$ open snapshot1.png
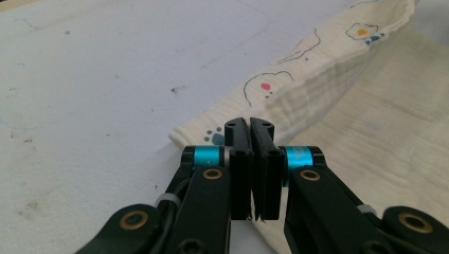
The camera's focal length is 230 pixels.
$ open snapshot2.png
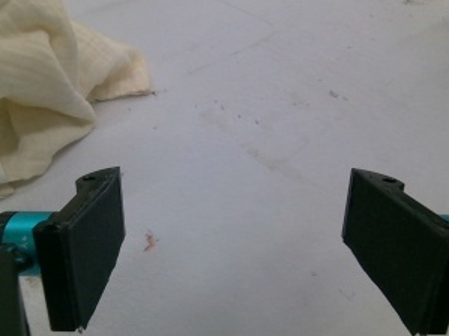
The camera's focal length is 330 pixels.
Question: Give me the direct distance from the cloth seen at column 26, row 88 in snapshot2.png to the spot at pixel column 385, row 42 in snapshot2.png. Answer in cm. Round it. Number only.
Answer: 32

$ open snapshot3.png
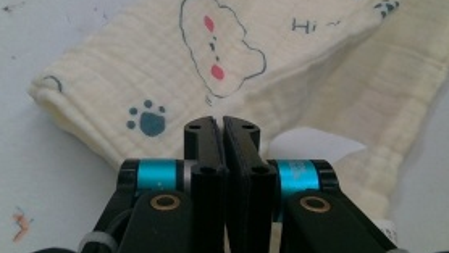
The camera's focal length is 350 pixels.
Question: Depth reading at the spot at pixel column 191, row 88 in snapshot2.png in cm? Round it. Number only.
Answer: 27

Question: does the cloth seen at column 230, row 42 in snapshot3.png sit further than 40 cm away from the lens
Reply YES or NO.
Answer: NO.

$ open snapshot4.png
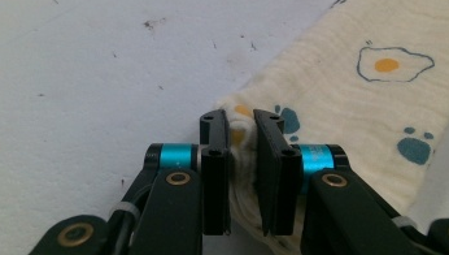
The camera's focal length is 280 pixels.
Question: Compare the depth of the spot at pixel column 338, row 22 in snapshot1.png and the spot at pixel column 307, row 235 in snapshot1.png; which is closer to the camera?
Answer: spot at pixel column 307, row 235 in snapshot1.png

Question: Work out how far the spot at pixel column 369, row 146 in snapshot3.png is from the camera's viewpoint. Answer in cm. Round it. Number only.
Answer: 16

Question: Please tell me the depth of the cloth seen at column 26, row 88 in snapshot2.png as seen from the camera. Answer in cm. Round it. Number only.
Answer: 18

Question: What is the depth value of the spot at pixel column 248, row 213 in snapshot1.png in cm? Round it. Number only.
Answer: 8

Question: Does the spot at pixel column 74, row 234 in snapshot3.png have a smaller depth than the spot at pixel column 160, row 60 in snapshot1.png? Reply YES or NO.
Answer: YES.

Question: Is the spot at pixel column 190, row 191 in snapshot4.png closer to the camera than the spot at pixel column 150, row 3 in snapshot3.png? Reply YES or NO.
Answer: YES.

